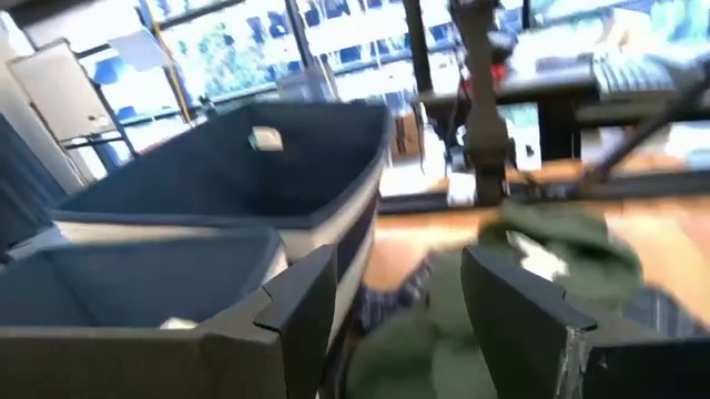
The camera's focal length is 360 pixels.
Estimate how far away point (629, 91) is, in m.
0.790
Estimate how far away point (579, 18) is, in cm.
231.1
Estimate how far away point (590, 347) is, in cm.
5.3
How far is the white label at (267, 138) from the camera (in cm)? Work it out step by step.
Actual size: about 5.4 cm
Edges: (250, 138), (280, 138)
Apparent size = 280 - 250 = 30 px
Depth = focal length * actual size / apparent size = 360 * 5.4 / 30 = 64.8 cm
